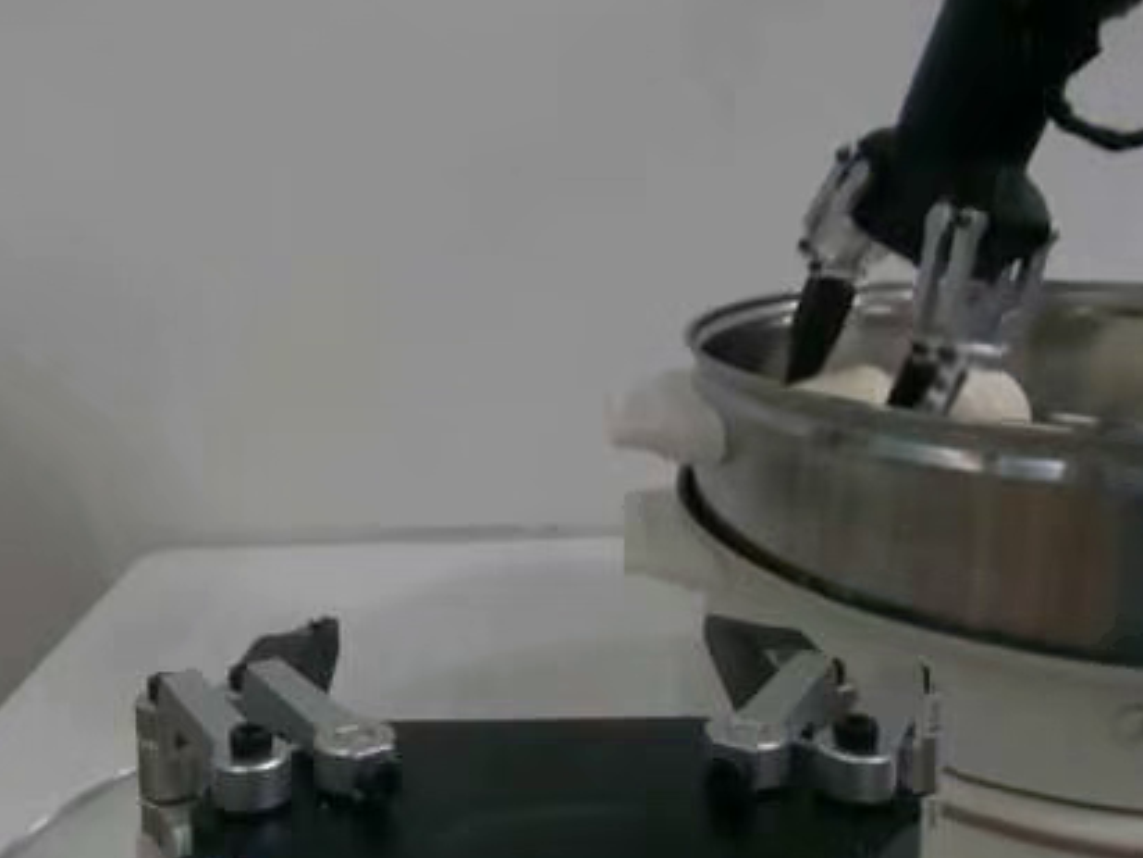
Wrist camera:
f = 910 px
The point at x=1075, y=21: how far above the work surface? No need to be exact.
34cm
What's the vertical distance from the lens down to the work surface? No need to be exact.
31cm
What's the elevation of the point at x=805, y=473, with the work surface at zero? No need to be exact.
19cm
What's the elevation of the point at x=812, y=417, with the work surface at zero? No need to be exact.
22cm
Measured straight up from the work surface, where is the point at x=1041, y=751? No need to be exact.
12cm
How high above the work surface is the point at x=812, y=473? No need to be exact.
20cm
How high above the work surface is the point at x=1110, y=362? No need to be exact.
19cm
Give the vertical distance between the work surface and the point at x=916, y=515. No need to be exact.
19cm
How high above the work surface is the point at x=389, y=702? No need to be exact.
0cm
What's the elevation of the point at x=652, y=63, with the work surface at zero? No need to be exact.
36cm
